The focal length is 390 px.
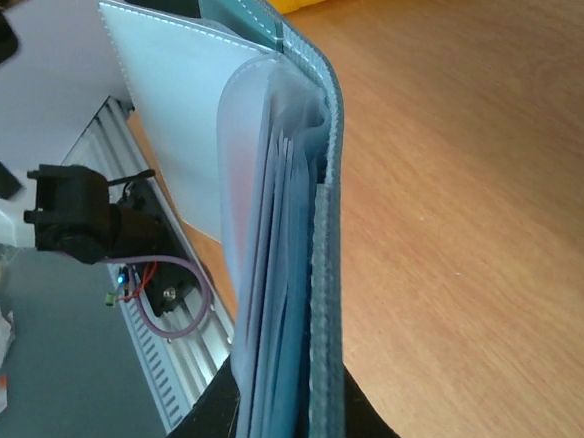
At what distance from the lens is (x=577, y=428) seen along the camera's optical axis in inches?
9.41

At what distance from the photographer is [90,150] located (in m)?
0.654

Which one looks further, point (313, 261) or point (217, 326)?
point (217, 326)

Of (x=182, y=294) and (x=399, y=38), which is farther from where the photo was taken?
(x=182, y=294)

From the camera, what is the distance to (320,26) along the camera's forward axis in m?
0.439

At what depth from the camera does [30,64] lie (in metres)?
0.571

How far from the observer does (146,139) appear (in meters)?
0.571

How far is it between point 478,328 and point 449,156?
0.135m

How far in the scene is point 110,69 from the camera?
640 millimetres

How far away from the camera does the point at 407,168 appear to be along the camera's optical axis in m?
0.340

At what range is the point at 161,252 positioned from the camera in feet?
1.534

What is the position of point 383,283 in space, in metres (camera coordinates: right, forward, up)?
(0.075, 0.326, -0.053)

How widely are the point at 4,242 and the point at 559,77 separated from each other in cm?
49.6

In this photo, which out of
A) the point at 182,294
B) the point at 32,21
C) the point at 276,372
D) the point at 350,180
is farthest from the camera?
the point at 32,21

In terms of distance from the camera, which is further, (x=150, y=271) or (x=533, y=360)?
(x=150, y=271)

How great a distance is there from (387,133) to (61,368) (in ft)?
1.732

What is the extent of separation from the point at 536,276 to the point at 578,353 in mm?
51

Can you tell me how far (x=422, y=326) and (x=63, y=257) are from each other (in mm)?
553

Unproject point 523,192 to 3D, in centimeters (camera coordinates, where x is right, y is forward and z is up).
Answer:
(16.7, 28.7, 1.9)

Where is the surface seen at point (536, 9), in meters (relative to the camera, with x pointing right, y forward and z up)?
(0.194, 0.316, 0.166)

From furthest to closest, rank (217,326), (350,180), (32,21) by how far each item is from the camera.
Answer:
(32,21), (217,326), (350,180)

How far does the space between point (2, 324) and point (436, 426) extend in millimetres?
692

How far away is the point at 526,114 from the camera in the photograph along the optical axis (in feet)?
0.983
